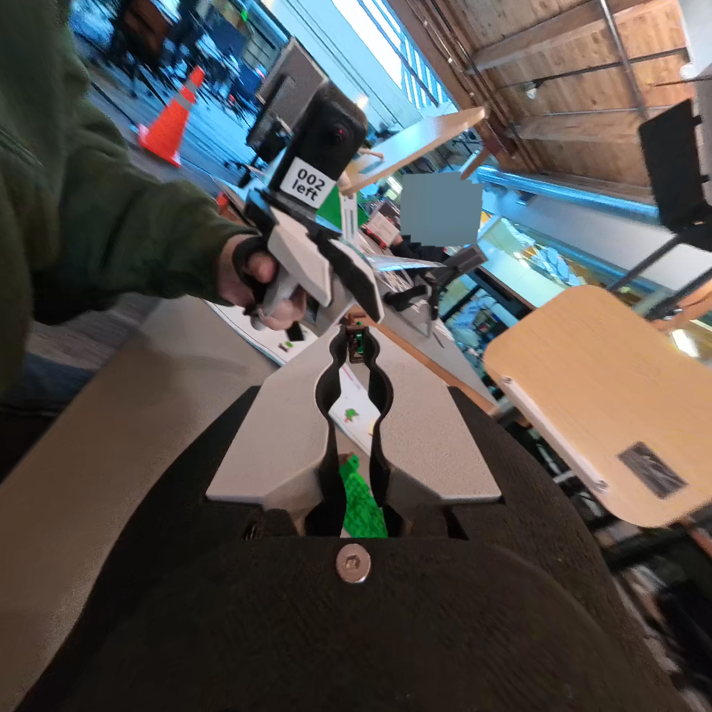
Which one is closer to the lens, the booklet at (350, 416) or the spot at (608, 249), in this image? the booklet at (350, 416)
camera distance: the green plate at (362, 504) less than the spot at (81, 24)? yes
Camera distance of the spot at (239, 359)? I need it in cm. around 34.7cm
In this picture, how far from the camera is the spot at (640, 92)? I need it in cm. around 309.4cm
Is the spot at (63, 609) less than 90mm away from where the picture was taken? no
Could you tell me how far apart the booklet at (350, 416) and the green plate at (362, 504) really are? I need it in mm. around 131mm
